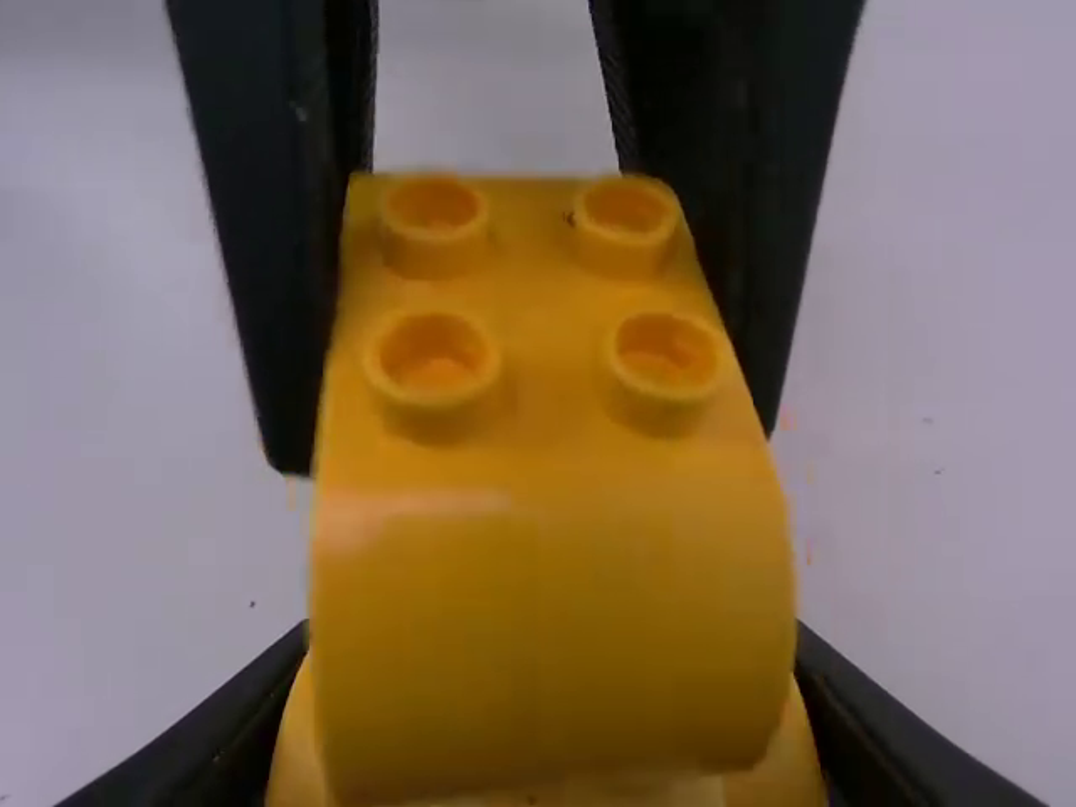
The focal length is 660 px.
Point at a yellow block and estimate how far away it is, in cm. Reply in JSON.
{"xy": [555, 624], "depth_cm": 4.2}
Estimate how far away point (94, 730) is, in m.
0.097
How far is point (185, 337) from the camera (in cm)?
14.3
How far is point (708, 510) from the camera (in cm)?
4.4
